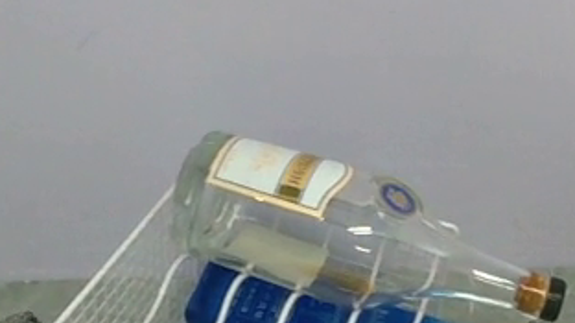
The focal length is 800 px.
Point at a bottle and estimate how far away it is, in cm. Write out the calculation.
Pixel: (284, 213)
Opposite edges: (178, 184), (563, 298)
Span in pixels = √((563 - 178)² + (298 - 184)²) = 402 px
Actual span ≈ 25.8 cm
Depth = focal length × actual span / span in pixels = 800 × 25.8 / 402 = 51.3 cm
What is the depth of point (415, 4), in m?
0.61
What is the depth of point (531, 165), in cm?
71.0
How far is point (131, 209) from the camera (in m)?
0.67
